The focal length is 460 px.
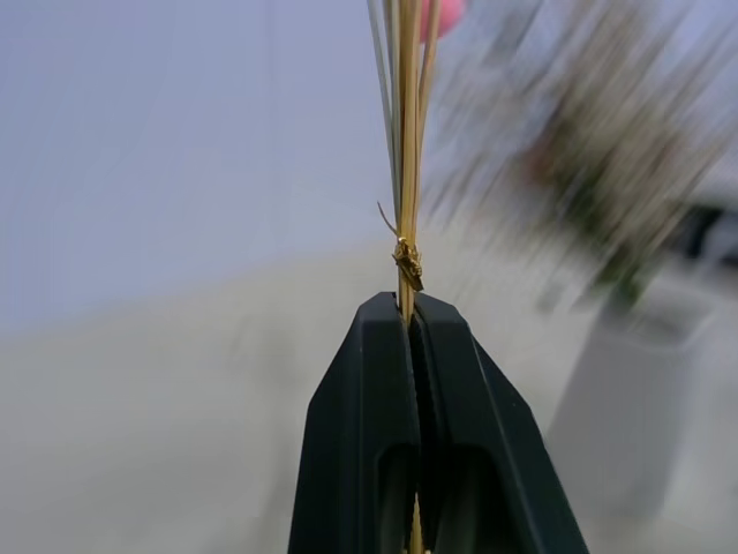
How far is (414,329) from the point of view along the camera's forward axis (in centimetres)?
8.1

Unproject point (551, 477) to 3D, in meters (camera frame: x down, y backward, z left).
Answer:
(0.026, -0.059, -0.024)

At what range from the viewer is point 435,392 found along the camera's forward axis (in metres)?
0.064

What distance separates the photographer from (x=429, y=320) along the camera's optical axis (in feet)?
0.254

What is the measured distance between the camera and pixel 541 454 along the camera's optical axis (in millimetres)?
60

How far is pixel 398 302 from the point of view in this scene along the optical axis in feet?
0.287

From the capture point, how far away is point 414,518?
67 mm

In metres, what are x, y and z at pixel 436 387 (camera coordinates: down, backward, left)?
(0.016, -0.065, -0.010)

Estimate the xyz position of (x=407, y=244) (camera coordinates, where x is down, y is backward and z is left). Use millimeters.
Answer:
(-7, -93, -8)

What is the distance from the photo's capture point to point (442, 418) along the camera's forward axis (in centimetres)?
6.1

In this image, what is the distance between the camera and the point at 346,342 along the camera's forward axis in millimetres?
76

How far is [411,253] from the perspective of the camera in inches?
3.66
